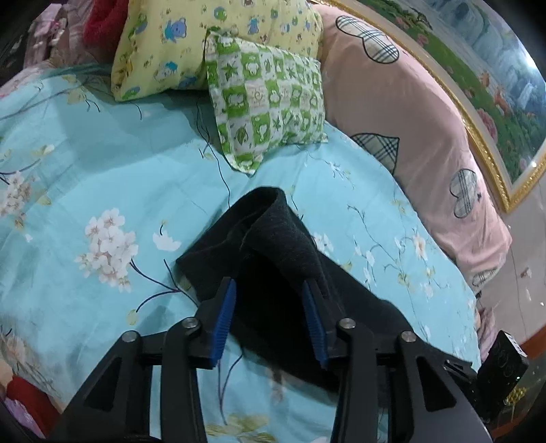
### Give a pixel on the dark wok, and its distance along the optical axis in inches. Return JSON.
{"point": null, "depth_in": null}

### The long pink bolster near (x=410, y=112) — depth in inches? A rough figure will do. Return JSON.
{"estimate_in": 17}

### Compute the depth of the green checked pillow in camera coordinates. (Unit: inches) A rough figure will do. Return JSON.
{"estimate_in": 11}

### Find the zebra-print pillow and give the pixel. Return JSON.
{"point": null}

